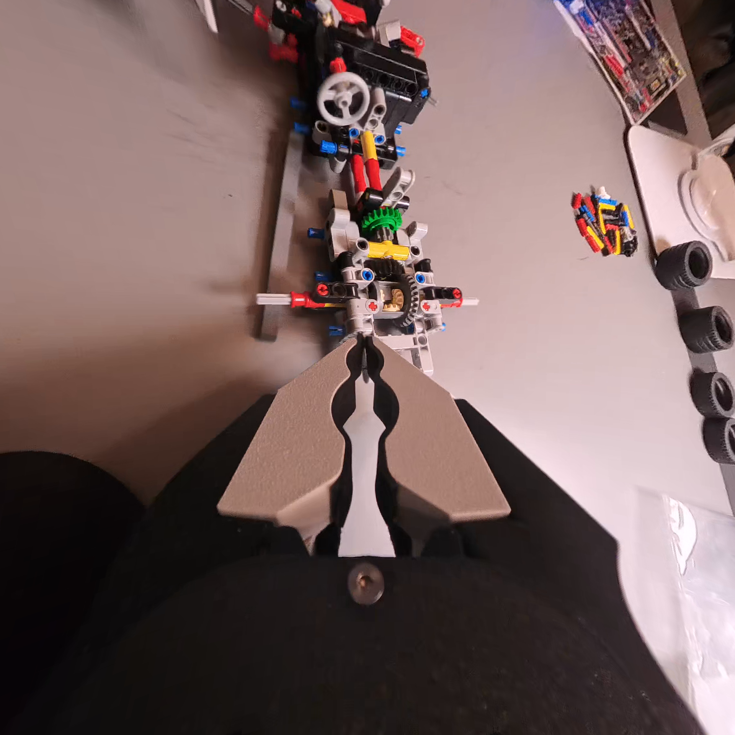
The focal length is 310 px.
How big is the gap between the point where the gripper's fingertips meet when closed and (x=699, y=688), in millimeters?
310

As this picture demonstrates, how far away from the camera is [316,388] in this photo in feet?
0.32

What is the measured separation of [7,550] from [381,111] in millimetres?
233

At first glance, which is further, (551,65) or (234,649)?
(551,65)

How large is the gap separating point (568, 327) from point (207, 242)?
0.26 m

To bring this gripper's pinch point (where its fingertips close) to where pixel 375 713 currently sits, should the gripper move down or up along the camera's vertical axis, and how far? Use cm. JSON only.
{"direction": "down", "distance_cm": 5.7}

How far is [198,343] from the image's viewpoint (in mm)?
146

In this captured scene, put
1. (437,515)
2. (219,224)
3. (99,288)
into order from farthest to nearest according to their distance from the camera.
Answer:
(219,224), (99,288), (437,515)

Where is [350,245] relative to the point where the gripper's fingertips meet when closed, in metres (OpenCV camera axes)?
(-0.009, -0.048, 0.004)

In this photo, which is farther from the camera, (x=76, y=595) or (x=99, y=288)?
(x=99, y=288)

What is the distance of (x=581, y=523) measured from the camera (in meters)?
0.06

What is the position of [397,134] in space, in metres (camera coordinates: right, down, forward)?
(0.021, -0.159, 0.211)

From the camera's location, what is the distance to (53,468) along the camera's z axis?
0.372 ft

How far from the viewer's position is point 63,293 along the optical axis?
0.426 feet

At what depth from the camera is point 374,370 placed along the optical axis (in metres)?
0.12

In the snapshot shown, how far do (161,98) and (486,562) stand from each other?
0.775ft

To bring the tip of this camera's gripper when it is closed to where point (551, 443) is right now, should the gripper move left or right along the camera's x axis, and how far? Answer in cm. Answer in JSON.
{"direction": "right", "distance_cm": 12.9}

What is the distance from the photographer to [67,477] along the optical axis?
0.11 meters

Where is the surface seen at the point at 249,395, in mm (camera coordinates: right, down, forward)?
(-58, 14, 150)

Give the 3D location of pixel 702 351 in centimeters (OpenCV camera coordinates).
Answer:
(32.4, -1.5, 29.8)

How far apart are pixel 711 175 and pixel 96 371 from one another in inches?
24.74

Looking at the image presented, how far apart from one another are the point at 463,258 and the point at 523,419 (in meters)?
0.12

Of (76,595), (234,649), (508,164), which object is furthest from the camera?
(508,164)

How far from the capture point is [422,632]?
4.4 cm

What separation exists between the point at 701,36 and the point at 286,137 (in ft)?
7.49

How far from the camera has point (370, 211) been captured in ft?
0.52

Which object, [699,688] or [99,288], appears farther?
[699,688]
